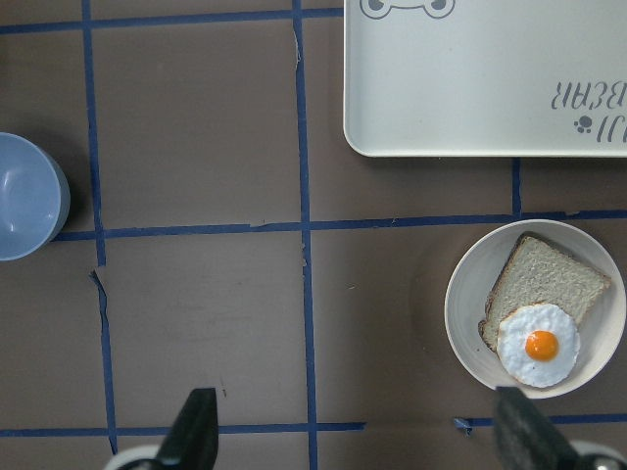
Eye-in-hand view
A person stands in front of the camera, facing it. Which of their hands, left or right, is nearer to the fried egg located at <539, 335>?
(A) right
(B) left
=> B
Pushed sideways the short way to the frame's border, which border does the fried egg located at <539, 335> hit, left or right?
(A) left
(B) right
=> B
